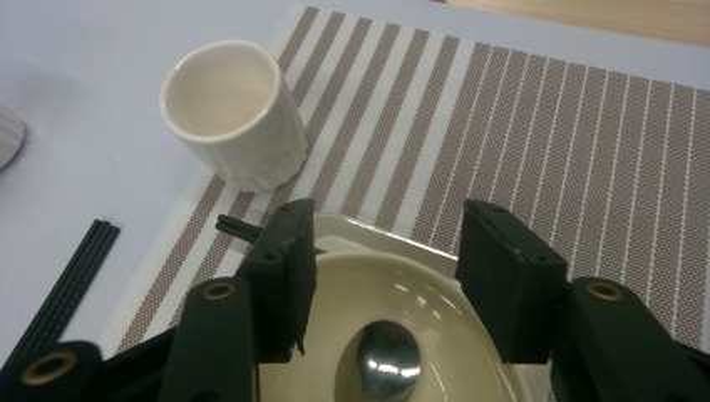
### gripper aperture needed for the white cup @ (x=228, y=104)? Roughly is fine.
2 inches

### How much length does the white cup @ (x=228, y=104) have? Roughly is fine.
It measures roughly 3 inches.

